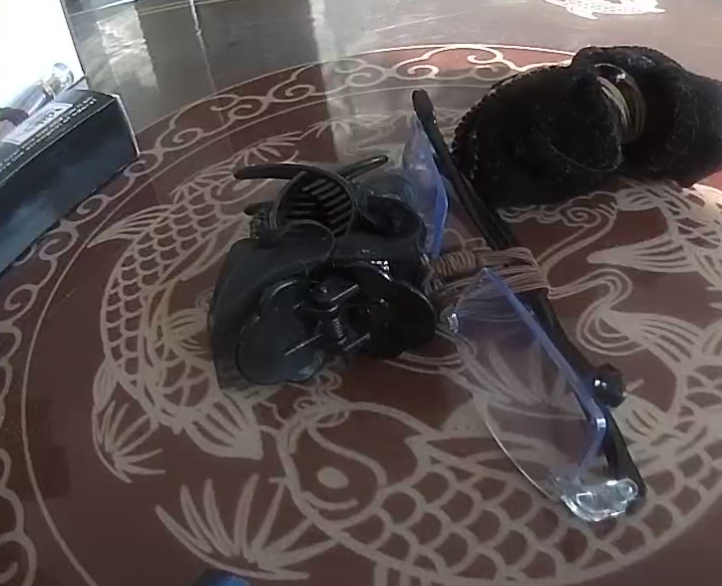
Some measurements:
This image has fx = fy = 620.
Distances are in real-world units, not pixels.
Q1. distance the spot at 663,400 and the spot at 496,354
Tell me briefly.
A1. Best guess: 4.2 cm.

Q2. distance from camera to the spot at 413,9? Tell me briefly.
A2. The spot at 413,9 sits about 34.8 cm away.

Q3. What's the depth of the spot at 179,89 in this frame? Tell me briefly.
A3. Around 31.9 cm.

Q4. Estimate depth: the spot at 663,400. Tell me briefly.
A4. 12.7 cm, roughly.

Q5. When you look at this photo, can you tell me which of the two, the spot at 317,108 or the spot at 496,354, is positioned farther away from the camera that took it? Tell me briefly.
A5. The farther one is the spot at 317,108.

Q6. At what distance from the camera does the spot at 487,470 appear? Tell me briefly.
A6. About 12.3 cm.

